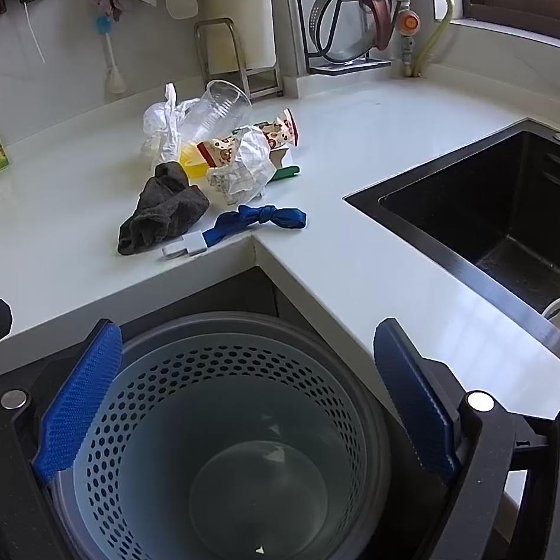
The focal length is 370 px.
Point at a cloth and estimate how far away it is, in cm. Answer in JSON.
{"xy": [166, 209], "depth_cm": 30.0}
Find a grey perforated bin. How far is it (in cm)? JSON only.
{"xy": [228, 460], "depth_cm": 44.1}
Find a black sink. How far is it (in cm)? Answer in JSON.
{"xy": [542, 235], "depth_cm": 44.9}
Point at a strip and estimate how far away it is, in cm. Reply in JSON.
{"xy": [285, 218], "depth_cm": 31.0}
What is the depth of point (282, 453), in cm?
43.4
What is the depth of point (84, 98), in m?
0.704
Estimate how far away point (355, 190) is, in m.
0.350
